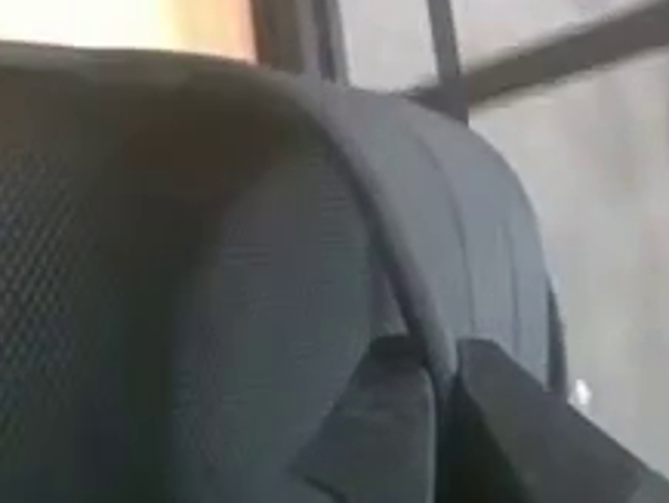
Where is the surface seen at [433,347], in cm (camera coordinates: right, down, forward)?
(1.0, 1.0, 10.2)

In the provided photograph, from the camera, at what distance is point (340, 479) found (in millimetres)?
73

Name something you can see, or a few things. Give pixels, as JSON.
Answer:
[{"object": "slide", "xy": [396, 263]}]

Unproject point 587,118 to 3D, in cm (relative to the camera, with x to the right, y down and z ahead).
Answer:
(55.3, -29.1, 220.8)

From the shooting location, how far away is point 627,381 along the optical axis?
217.2 cm

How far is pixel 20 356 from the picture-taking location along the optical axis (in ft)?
0.388

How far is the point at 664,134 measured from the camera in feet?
8.100

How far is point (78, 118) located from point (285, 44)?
7.62 inches

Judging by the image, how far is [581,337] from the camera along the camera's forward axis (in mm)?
2066

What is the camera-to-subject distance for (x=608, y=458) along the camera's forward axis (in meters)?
0.078

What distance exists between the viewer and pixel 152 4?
28.1 centimetres

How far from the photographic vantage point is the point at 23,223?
4.56 inches
